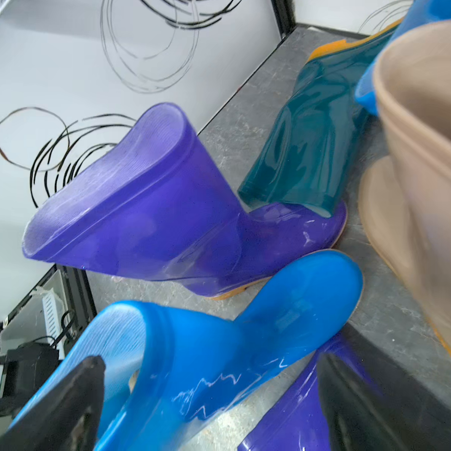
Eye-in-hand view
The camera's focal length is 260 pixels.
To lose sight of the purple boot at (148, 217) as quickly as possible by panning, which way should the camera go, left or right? right
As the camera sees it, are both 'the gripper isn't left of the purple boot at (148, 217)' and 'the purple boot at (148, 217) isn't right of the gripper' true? yes
